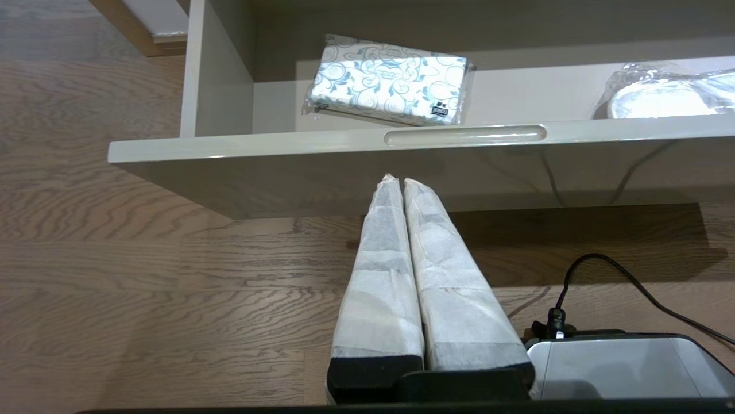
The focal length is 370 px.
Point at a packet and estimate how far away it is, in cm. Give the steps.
Position in the image: (391, 80)
Edges: (316, 72), (463, 97)
Span in pixels = √((463 - 316)² + (97 - 72)²) = 149 px
True span ≈ 19.8 cm
Depth = focal length × true span / span in pixels = 370 × 19.8 / 149 = 49.2 cm
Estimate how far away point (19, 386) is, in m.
0.848
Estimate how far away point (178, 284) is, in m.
0.880
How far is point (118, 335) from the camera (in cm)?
86.2
